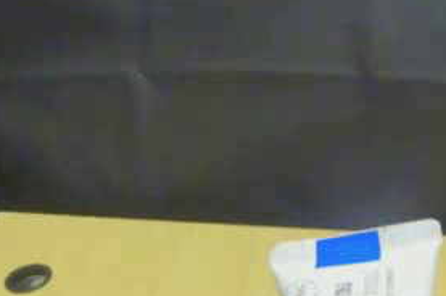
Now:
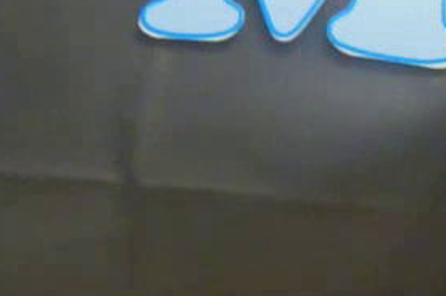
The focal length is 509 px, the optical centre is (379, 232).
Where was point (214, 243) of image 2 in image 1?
[441, 128]
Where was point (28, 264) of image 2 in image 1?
[276, 150]
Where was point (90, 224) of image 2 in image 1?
[334, 114]
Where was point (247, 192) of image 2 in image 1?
out of view
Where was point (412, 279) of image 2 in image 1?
out of view
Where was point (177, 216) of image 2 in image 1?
[410, 106]
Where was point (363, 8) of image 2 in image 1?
out of view
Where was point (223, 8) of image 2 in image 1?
out of view
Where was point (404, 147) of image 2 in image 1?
out of view
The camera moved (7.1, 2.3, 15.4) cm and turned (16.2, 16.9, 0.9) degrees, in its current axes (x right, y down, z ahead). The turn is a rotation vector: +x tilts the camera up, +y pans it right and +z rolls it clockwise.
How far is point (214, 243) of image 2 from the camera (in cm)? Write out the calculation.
Match in image 1: (441, 128)
Lens distortion: too large to triangulate
Estimated depth ≈ 61.3 cm
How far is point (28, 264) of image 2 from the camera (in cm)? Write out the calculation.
Match in image 1: (276, 150)
Lens distortion: too large to triangulate
Estimated depth ≈ 53.7 cm
